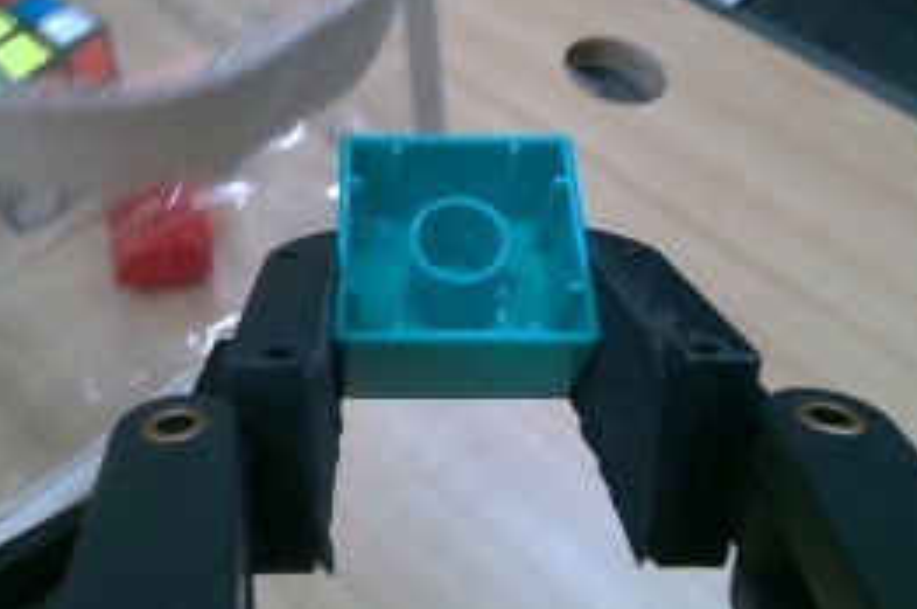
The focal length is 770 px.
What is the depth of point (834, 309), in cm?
29.1
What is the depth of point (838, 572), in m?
0.052
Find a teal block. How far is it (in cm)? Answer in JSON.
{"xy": [463, 302], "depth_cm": 9.0}
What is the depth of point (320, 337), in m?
0.076
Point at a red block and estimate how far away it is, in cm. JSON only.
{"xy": [162, 236], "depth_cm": 24.5}
